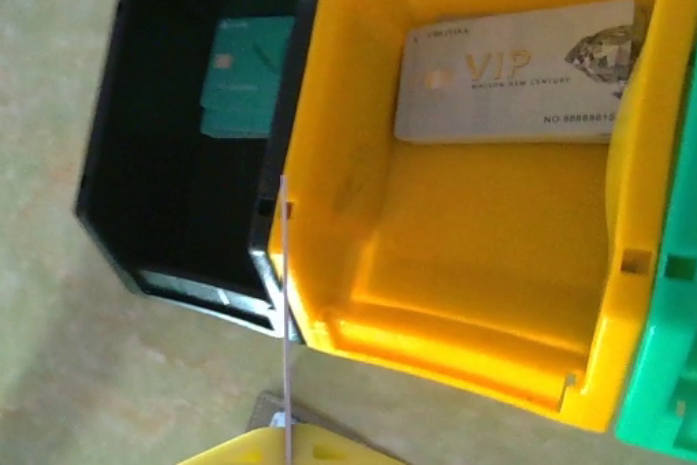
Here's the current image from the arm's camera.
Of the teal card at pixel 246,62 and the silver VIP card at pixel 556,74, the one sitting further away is the teal card.
